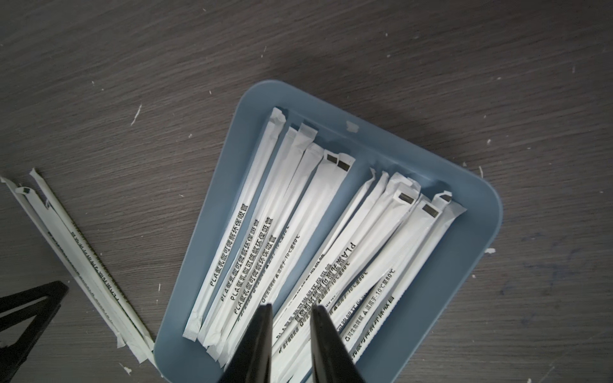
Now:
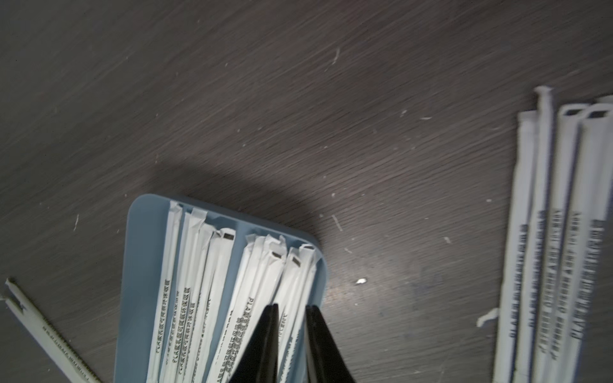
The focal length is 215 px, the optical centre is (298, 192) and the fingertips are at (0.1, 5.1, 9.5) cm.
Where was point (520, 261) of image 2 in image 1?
out of view
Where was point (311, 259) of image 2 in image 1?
[447, 211]
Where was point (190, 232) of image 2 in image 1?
[291, 151]
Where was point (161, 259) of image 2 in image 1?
[244, 178]
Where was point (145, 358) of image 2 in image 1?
[196, 289]
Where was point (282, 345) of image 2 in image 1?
[377, 304]
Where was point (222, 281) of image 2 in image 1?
[318, 218]
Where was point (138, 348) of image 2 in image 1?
[194, 277]
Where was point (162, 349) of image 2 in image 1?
[219, 282]
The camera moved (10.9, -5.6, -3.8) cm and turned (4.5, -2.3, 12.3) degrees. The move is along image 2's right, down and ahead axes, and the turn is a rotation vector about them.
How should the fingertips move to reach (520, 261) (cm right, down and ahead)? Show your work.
Match in image 1: out of view, so can't triangulate
Depth by eye ~ 17.2 cm
Right of the camera ~ 17.9 cm
Down from the camera ~ 5.2 cm
From the fingertips = (right, down, depth) - fingertips = (17.9, 5.2, 17.2) - (0.1, 5.1, 9.5) = (17.8, 0.1, 7.7) cm
Between the fingers? no
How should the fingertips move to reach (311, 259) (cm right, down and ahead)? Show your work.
Match in image 1: (447, 211)
Lens distortion: small
Without the rotation = (447, 211) rotated by (-4.5, 2.3, -12.3) degrees = (463, 194)
Parallax in x = 463 - 311 = 152 px
Pixels from centre = 463 - 298 = 165 px
Depth = (focal length * move right - pixels from centre * move ahead) / parallax = (215 * 10.9 - 165 * (-3.8)) / 152 = (2343.5 - (-627)) / 152 = 2970.5 / 152 = 19.5 cm
Right of the camera ~ 1.2 cm
Down from the camera ~ 5.6 cm
From the fingertips = (right, down, depth) - fingertips = (1.2, 5.6, 19.5) - (0.1, 5.1, 9.5) = (1.1, 0.5, 10.0) cm
Between the fingers? no
